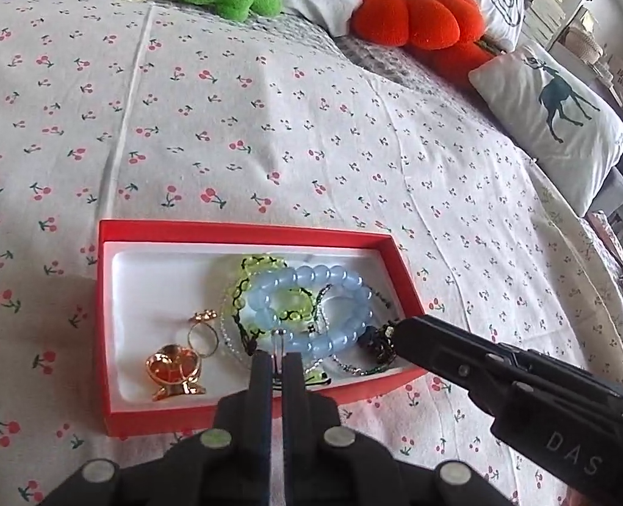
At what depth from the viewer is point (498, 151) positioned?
533 millimetres

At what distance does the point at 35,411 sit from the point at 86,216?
123 millimetres

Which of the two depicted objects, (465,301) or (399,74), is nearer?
(465,301)

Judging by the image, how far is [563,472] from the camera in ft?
0.24

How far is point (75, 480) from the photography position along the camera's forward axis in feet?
0.18

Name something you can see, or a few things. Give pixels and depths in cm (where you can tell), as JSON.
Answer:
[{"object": "orange pumpkin cushion", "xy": [420, 21], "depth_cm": 64.9}, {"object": "thin ring", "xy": [203, 339]}, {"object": "red jewelry box", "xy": [252, 235], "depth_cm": 20.0}, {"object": "blue bead bracelet", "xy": [328, 302]}, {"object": "gold ring", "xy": [172, 369]}, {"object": "green bead bracelet", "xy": [258, 268]}]

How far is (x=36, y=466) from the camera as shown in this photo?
0.376 ft

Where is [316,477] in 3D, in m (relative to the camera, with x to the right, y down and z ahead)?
(0.002, 0.047, 0.069)

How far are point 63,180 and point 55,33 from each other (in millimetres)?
181

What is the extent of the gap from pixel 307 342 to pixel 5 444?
0.522 feet

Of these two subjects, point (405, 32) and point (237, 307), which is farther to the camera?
point (405, 32)

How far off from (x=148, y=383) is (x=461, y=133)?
52.4 centimetres

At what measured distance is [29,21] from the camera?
233 mm

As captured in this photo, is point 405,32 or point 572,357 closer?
point 572,357

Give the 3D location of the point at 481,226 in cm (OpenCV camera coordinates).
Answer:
(21.7, -3.6, 44.4)

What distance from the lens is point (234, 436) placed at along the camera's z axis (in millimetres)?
78

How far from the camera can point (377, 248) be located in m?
0.25

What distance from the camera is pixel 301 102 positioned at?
0.37 m
